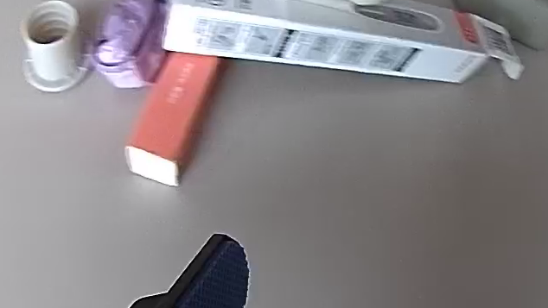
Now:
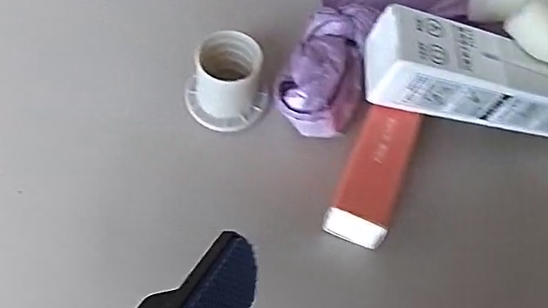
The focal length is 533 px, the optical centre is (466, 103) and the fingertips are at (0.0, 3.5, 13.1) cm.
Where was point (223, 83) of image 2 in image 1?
[44, 47]
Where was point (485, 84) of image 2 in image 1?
[266, 20]
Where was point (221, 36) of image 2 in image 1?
[44, 6]
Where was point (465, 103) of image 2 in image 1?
[253, 42]
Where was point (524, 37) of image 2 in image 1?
out of view
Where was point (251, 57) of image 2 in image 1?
[67, 20]
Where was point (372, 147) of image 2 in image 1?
[167, 90]
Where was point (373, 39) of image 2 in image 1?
out of view
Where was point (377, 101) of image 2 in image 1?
[172, 48]
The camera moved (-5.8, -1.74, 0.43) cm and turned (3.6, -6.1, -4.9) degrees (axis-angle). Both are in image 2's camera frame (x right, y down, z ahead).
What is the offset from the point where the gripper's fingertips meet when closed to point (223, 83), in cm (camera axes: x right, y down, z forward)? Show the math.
In image 1: (44, 47)
Lens distortion: too large to triangulate
Depth ≈ 16.4 cm
Right of the camera ≈ -8.1 cm
Down from the camera ≈ -0.6 cm
Offset = (right, down, depth) - fingertips = (-8.1, -0.6, 16.4) - (0.0, 3.5, 13.1) = (-8.1, -4.1, 3.3) cm
Between the fingers? no
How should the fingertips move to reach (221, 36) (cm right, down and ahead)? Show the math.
In image 1: (44, 6)
Lens distortion: too large to triangulate
Depth ≈ 17.5 cm
Right of the camera ≈ -8.7 cm
Down from the camera ≈ -2.4 cm
Offset = (right, down, depth) - fingertips = (-8.7, -2.4, 17.5) - (0.0, 3.5, 13.1) = (-8.7, -5.9, 4.4) cm
Between the fingers? no
